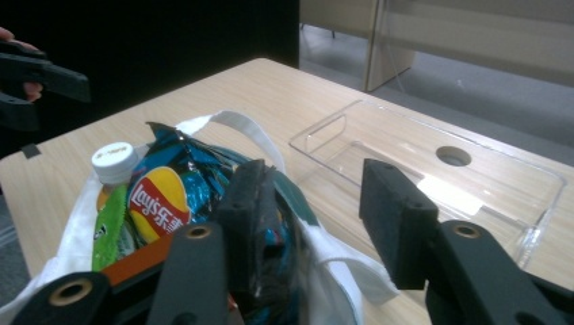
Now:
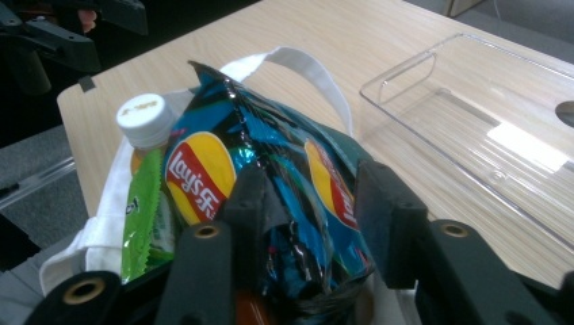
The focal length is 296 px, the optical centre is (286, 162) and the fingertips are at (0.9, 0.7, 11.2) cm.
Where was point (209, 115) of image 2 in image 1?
[164, 155]
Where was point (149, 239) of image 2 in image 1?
[116, 257]
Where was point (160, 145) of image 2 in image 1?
[125, 182]
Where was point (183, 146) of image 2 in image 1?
[144, 180]
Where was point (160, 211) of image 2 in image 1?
[124, 235]
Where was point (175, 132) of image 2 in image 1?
[137, 171]
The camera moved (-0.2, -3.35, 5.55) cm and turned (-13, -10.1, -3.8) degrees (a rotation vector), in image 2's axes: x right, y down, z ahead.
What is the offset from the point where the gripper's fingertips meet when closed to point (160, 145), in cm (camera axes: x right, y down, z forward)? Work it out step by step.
Same point in image 1: (125, 182)
Lens distortion: small
With the camera's turn undone = (125, 182) rotated by (13, 10.1, 3.8) degrees = (187, 107)
Shift in y = 107 - 145 = -38 px
Pixels from centre = 107 - 162 = -55 px
Depth = (focal length × move down - pixels from centre × move ahead) / shift = (296 × (-3.35) - (-55) × 5.55) / (-38) = (-991.6 - (-305.25)) / (-38) = -686.35 / (-38) = 18.1 cm
Right of the camera = (x - centre x) × depth / focal length = (160 - 286) × 18.1 / 296 = -7.7 cm
Down from the camera = (y - centre y) × depth / focal length = (145 - 162) × 18.1 / 296 = -1.0 cm
From the fingertips = (right, down, depth) - fingertips = (-7.7, -1.0, 18.1) - (0.9, 0.7, 11.2) = (-8.6, -1.7, 6.9) cm
If I closed now, would that point be between the fingertips? no
